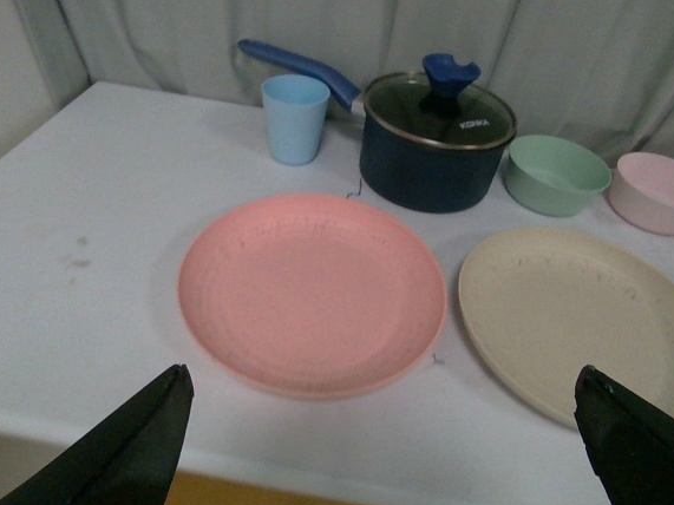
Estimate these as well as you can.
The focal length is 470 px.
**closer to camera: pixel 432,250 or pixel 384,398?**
pixel 384,398

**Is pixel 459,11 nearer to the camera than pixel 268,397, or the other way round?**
pixel 268,397

